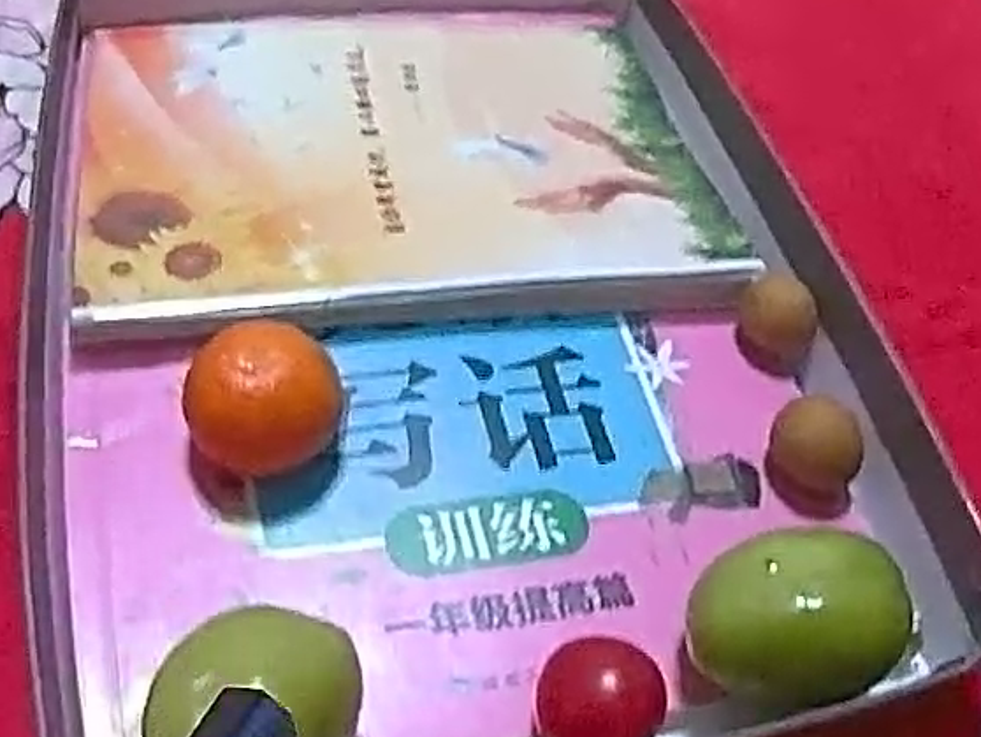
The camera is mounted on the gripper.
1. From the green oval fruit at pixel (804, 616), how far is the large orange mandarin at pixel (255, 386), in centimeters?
It comes to 13.6 cm.
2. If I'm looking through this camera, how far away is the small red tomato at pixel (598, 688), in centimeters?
It's 22.4 cm away.
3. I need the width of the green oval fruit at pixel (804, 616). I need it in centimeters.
About 5.3 cm.
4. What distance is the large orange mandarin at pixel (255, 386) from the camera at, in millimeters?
About 240 mm from the camera.
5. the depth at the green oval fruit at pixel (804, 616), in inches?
Roughly 9.3 in.
